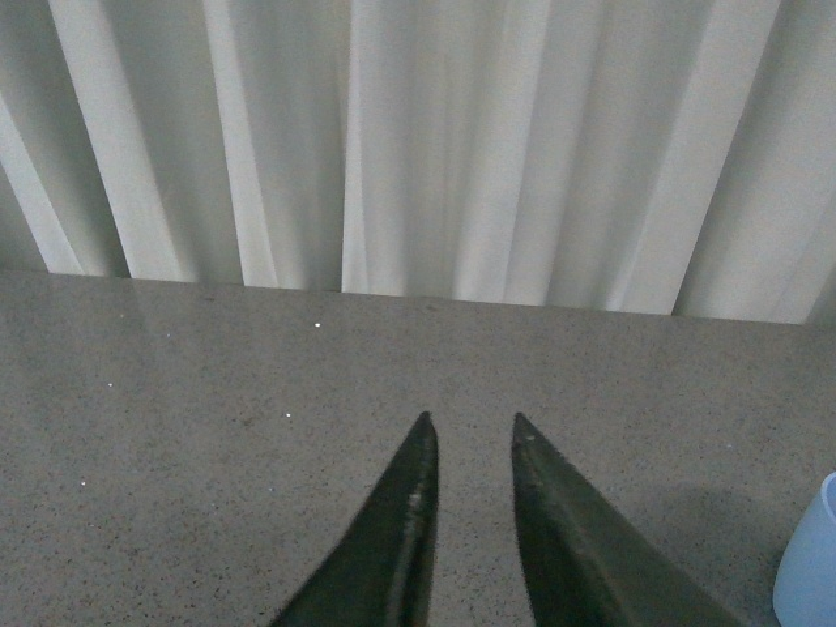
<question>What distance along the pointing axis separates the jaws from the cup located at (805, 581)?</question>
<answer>11.5 centimeters</answer>
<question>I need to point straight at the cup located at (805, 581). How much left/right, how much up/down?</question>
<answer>22.7 centimeters right / 22.5 centimeters down</answer>
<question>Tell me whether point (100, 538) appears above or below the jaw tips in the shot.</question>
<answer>below</answer>
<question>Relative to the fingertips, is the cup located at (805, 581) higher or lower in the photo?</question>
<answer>lower</answer>
